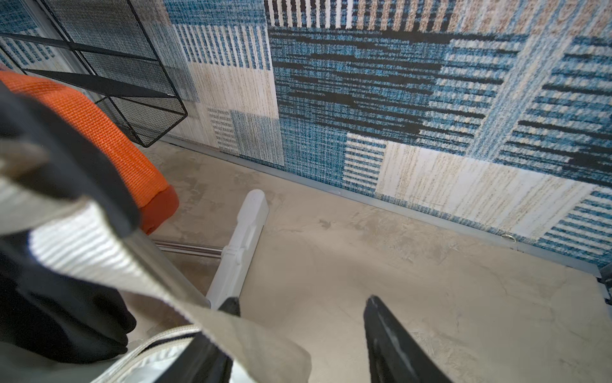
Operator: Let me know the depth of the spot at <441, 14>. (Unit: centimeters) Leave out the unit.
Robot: 24.0
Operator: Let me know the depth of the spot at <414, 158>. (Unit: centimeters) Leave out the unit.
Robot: 35.8
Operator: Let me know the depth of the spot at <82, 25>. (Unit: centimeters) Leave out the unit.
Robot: 51.2
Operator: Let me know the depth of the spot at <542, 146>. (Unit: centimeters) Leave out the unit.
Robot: 27.0
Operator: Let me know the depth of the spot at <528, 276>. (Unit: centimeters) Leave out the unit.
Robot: 30.3
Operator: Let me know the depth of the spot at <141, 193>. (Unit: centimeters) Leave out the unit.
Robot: 16.1
